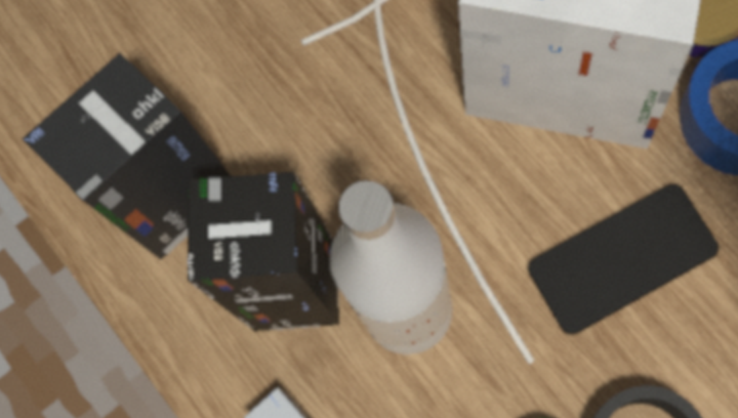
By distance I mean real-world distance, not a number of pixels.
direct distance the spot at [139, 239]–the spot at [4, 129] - 0.21 metres
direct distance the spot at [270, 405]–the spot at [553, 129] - 0.34 metres
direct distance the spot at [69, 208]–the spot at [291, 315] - 0.25 metres
